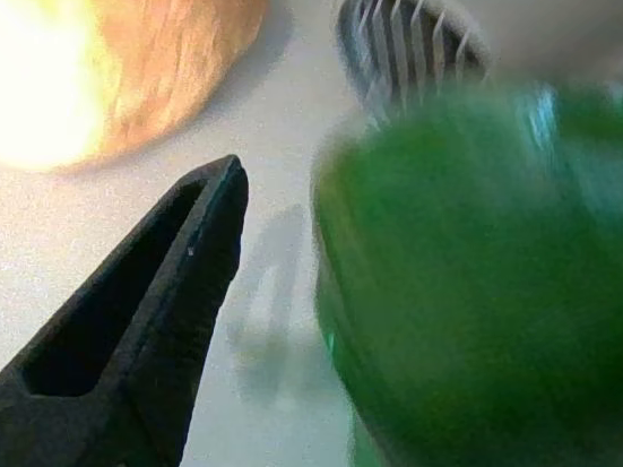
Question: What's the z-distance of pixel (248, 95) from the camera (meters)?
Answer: It's 0.235 m away.

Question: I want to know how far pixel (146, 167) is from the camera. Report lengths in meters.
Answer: Maybe 0.223 m.

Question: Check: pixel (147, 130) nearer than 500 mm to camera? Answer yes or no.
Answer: Yes.

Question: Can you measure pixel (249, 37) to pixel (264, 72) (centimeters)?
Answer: It comes to 1.2 cm.

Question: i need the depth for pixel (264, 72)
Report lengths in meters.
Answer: 0.240 m.

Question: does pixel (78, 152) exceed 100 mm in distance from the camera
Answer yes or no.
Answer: Yes.

